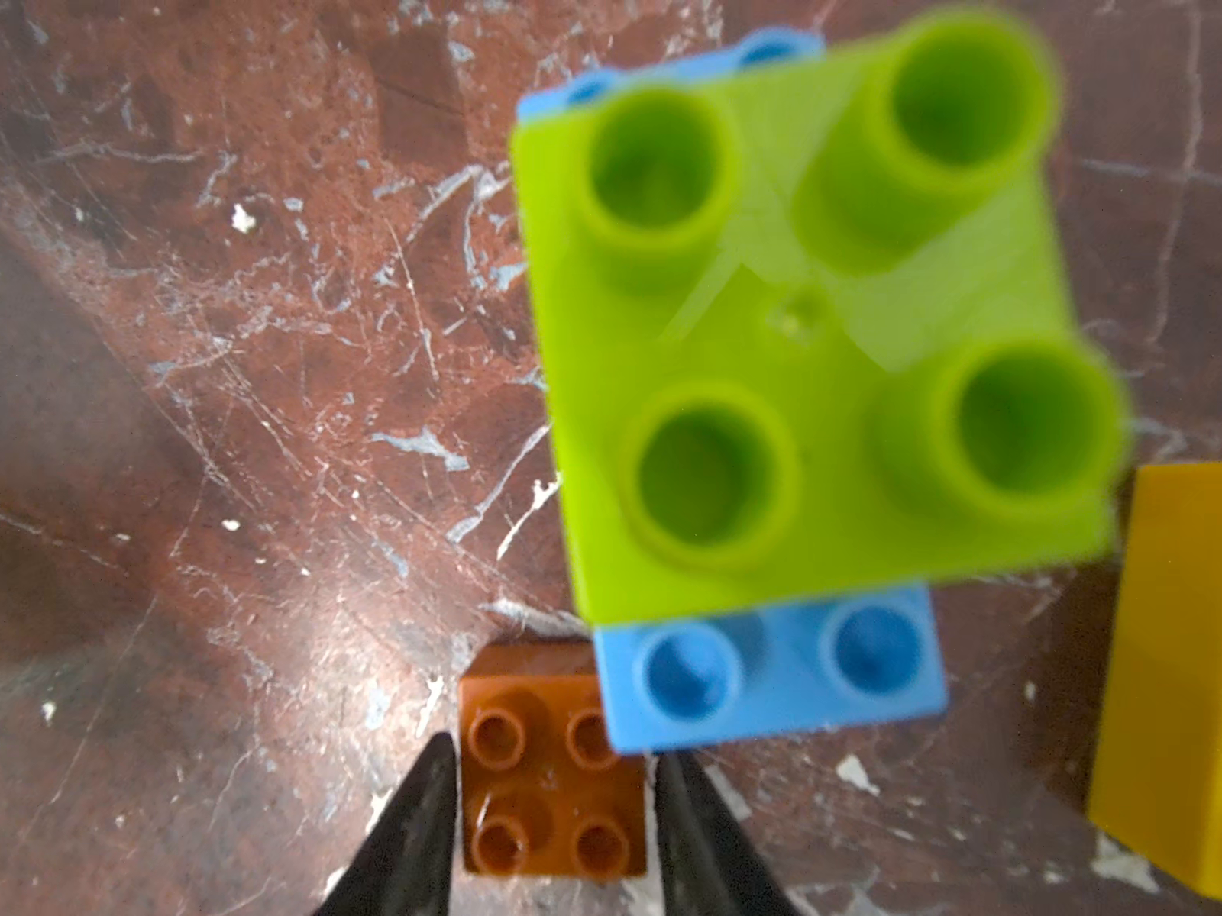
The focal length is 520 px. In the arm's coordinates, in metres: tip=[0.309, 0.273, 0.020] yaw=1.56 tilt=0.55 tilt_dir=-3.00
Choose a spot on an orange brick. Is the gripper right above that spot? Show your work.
Orange brick: pixel (552, 793)
Spot straight below the gripper: (556, 755)
Error right in the image ≈ 0.000 m
Error up in the image ≈ -0.002 m
Image right, in the arm's axes = (cos(yaw), sin(yaw)) = (cos(1.56), sin(1.56)) = (0.011, 1.000)
Image up, in the arm's axes = (-sin(yaw), cos(yaw)) = (-1.000, 0.011)
Move = error right · image right + error up · image up = 0.000 · (0.011, 1.000) + (-0.002) · (-1.000, 0.011) = (0.002, 0.000) m
Goal = tip + move = (0.309, 0.273) + (0.002, 0.000) = (0.311, 0.273) m
Distance to move = √(0.002² + 0.000²) = 0.002 m
Lined up (within 0.02 m)? 0.002 < 0.02, so yes
